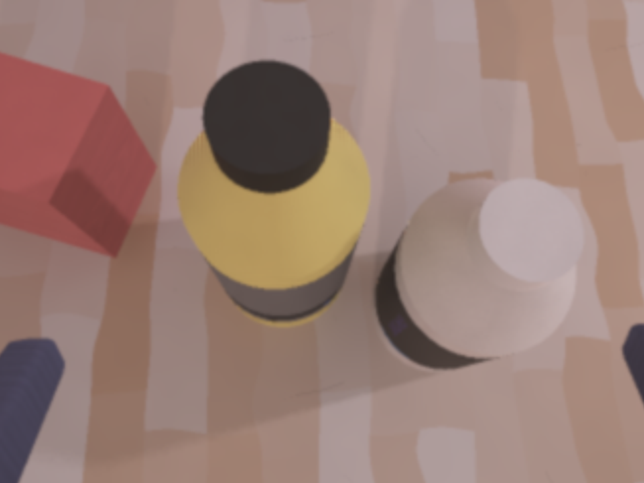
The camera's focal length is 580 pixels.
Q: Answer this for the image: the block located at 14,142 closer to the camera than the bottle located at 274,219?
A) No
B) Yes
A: A
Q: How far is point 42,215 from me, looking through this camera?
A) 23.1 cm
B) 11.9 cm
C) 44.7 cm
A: A
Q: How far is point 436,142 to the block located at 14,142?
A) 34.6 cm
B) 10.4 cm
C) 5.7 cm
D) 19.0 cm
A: D
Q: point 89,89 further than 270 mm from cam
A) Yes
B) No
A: B
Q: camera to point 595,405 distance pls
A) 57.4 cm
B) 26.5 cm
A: B
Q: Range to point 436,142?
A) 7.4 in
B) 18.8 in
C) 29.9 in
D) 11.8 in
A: D
